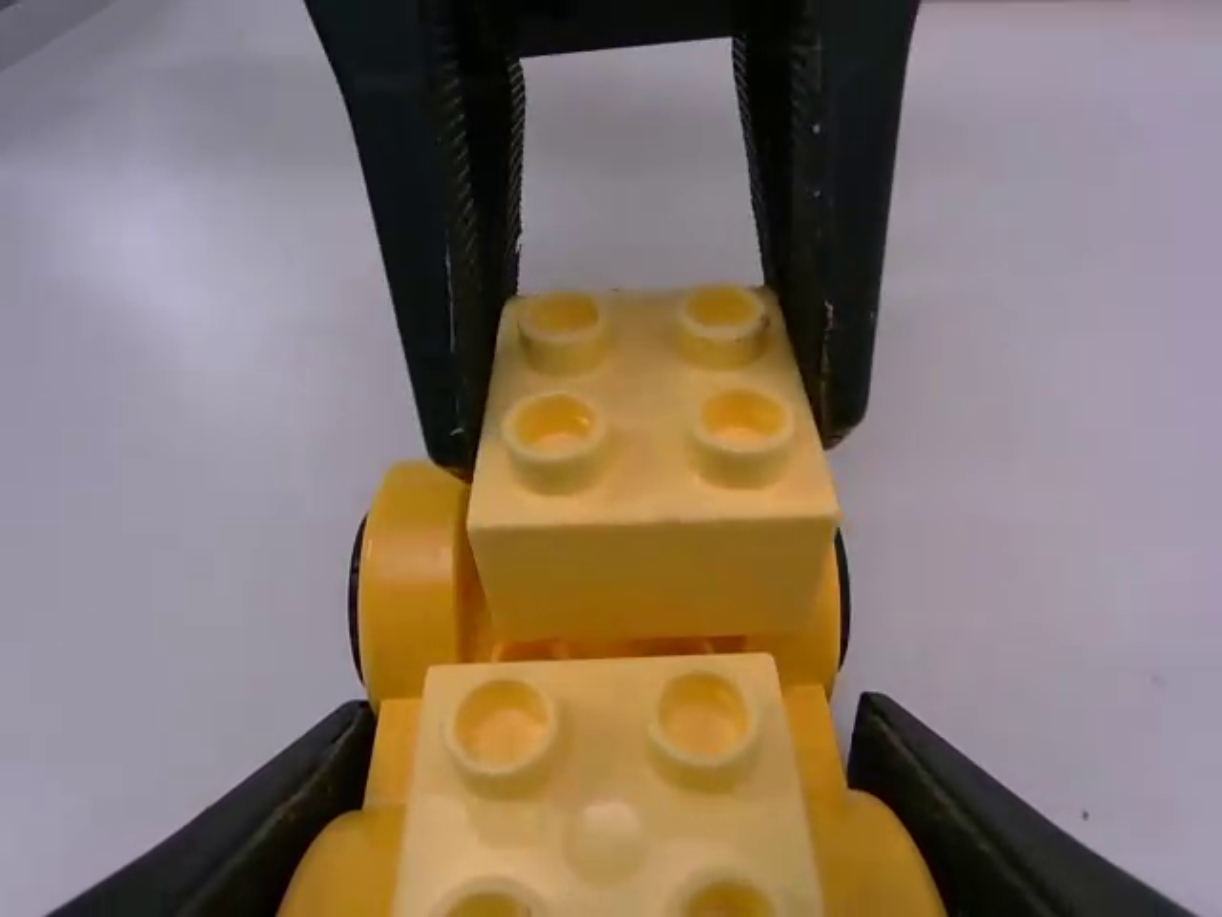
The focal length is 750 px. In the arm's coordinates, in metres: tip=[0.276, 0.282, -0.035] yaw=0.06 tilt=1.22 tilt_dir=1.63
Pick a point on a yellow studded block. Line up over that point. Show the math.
Yellow studded block: at (611, 767)
Where the gripper would land: (618, 742)
Gap right in the picture ≈ -0.001 m
Gap up in the picture ≈ -0.018 m
Picture right, in the arm's axes = (cos(yaw), sin(yaw)) = (cos(0.06), sin(0.06)) = (0.998, 0.060)
Picture up, in the arm's axes = (-sin(yaw), cos(yaw)) = (-0.060, 0.998)
Move = gap right * picture right + gap up * picture up = -0.001 * (0.998, 0.060) + (-0.018) * (-0.060, 0.998) = (0.000, -0.018) m
New position = tip + move = (0.276, 0.282) + (0.000, -0.018) = (0.276, 0.264) m
Length of the move = sqrt(0.000^2 + (-0.018)^2) = 0.018 m
Lined up before moving (within 0.02 m)? 0.018 < 0.02, so yes
